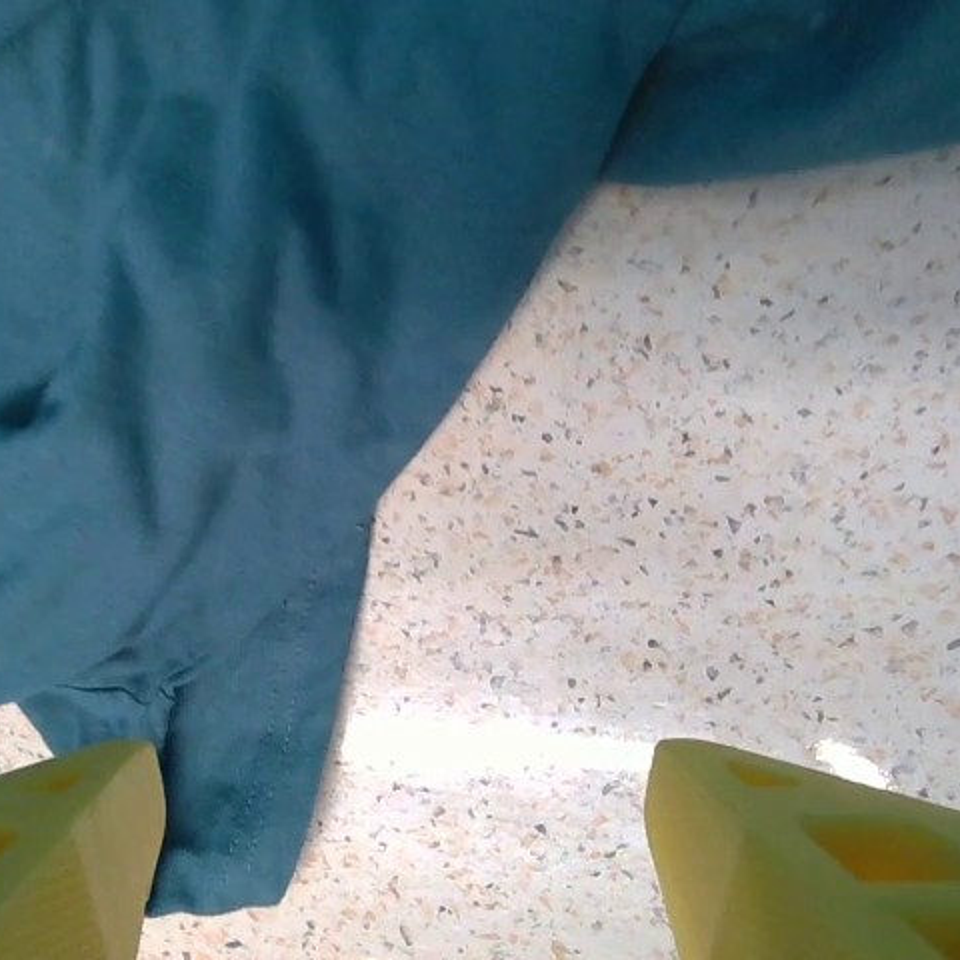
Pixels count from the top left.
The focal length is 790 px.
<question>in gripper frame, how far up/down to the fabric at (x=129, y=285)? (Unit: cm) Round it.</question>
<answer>up 3 centimetres</answer>
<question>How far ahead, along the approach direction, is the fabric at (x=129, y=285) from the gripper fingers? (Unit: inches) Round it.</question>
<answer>approximately 5 inches</answer>
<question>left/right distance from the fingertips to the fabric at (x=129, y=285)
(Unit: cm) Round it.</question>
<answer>left 7 centimetres</answer>
